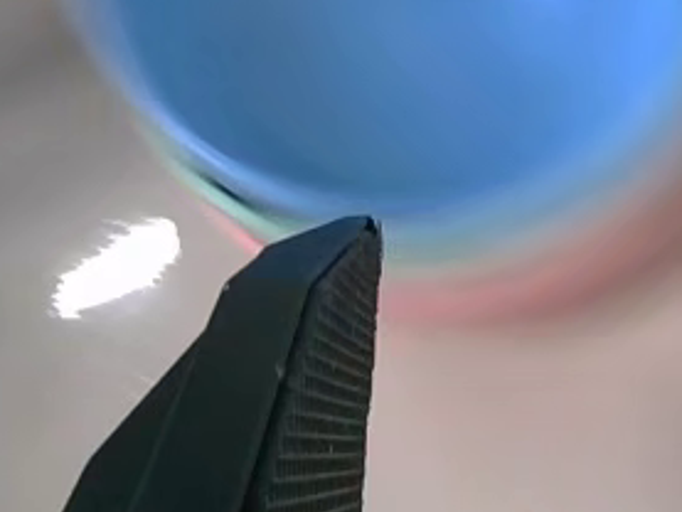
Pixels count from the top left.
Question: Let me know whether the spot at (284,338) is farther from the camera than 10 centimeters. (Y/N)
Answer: N.

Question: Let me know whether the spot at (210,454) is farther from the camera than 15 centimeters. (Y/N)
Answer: N.

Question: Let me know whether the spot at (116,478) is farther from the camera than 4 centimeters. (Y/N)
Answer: Y.

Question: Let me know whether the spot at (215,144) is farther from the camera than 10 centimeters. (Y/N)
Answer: Y.

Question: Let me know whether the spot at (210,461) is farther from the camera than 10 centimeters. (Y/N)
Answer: N.

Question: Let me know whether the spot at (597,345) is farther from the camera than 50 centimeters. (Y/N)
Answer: N.

